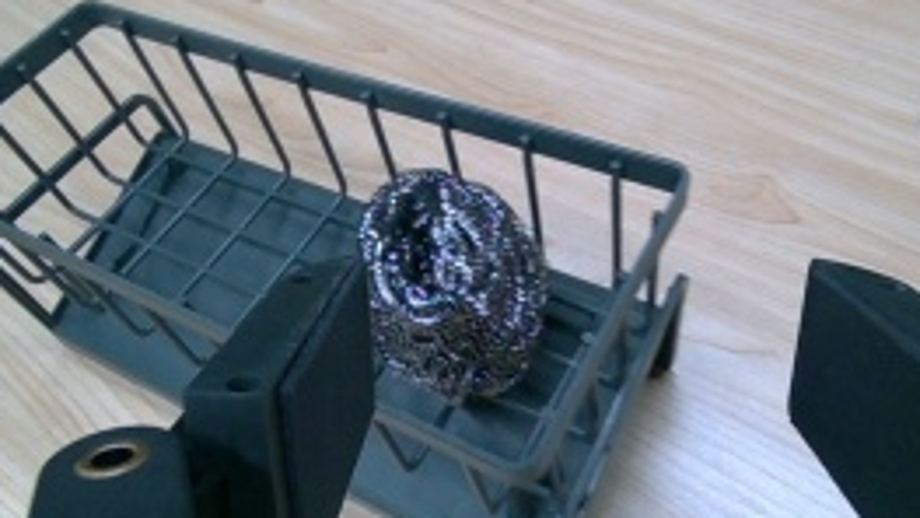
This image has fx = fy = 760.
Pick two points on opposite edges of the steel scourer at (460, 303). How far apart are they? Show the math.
True size ≈ 6.2 cm
Endpoints: (440, 169), (474, 397)
Size in the image = sqrt((474 - 440)^2 + (397 - 169)^2) = 231 px
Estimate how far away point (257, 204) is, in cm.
29.4
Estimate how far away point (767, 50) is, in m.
0.368
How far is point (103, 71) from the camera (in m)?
0.421
